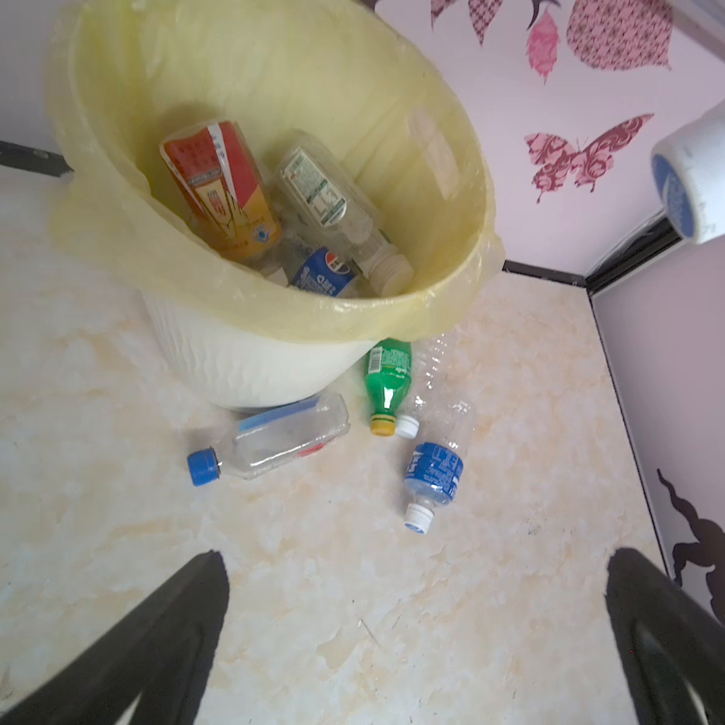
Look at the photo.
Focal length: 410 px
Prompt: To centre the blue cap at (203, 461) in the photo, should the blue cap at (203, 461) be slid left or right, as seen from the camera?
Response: Right

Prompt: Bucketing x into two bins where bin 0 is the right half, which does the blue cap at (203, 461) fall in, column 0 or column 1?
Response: Column 1

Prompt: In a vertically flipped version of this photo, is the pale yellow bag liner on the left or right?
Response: Left

